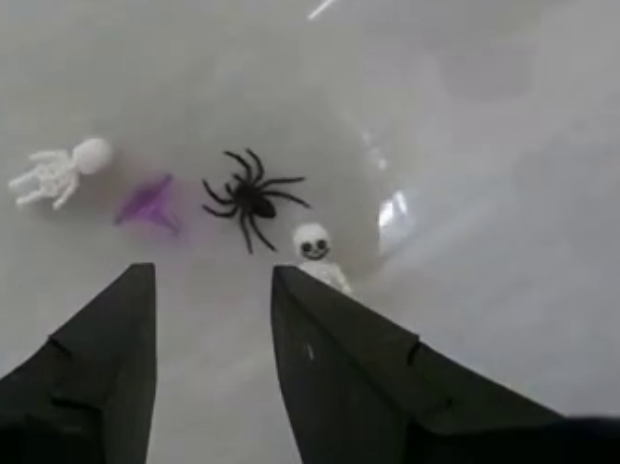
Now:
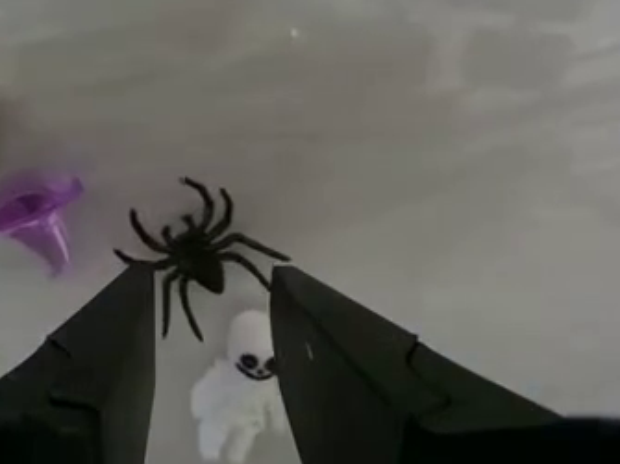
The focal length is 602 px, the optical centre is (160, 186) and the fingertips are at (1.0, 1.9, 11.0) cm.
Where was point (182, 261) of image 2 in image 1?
[244, 204]
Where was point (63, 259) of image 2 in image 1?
[174, 225]
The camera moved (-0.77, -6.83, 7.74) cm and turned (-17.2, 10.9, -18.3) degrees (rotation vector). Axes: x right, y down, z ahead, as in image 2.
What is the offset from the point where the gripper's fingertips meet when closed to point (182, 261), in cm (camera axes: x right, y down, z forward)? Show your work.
In image 1: (244, 204)
Lens distortion: small
Without the rotation = (244, 204) rotated by (17.2, -10.9, 18.3) degrees = (150, 30)
Disparity in y = 30 - 261 = -231 px
Pixels from centre = 30 - 186 = -156 px
Depth = (focal length * move down - pixels from centre * move ahead) / disparity = (602 * (-6.83) - (-156) * 7.74) / (-231) = (-4111.66 - (-1207.44)) / (-231) = -2904.22 / (-231) = 12.6 cm
Right of the camera = (x - centre x) * depth / focal length = (182 - 160) * 12.6 / 602 = 0.5 cm
Down from the camera = (y - centre y) * depth / focal length = (261 - 186) * 12.6 / 602 = 1.6 cm
From the fingertips = (right, down, depth) - fingertips = (0.5, 1.6, 12.6) - (1.0, 1.9, 11.0) = (-0.5, -0.3, 1.6) cm
Between the fingers? no
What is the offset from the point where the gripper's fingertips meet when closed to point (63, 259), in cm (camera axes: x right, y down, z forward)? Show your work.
In image 1: (174, 225)
Lens distortion: small
Without the rotation = (174, 225) rotated by (17.2, -10.9, 18.3) degrees = (75, 27)
Disparity in y = 27 - 259 = -232 px
Pixels from centre = 27 - 186 = -159 px
Depth = (focal length * move down - pixels from centre * move ahead) / disparity = (602 * (-6.83) - (-159) * 7.74) / (-232) = (-4111.66 - (-1230.66)) / (-232) = -2881 / (-232) = 12.4 cm
Right of the camera = (x - centre x) * depth / focal length = (63 - 160) * 12.4 / 602 = -2.0 cm
Down from the camera = (y - centre y) * depth / focal length = (259 - 186) * 12.4 / 602 = 1.5 cm
From the fingertips = (right, down, depth) - fingertips = (-2.0, 1.5, 12.4) - (1.0, 1.9, 11.0) = (-3.0, -0.4, 1.4) cm
Between the fingers? maybe
